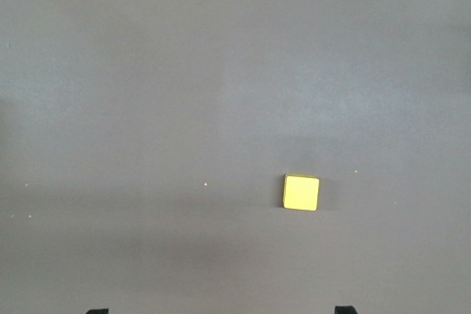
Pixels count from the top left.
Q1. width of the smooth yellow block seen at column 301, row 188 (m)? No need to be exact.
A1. About 0.05 metres, judging by the image.

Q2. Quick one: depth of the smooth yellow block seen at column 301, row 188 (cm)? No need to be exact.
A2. Around 58 centimetres.

